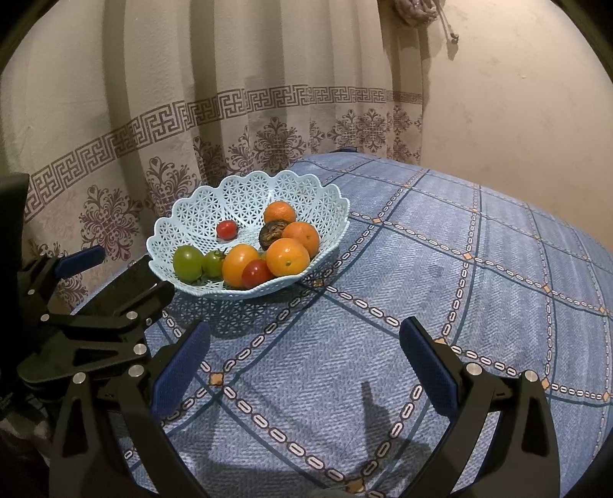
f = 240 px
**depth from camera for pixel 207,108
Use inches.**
13.0 in.

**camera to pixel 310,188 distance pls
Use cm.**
29.1 cm.

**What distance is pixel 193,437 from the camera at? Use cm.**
11.2 cm.

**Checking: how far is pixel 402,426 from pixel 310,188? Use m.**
0.270 m.

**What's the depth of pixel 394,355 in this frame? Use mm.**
159 mm.

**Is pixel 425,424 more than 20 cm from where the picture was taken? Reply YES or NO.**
NO.

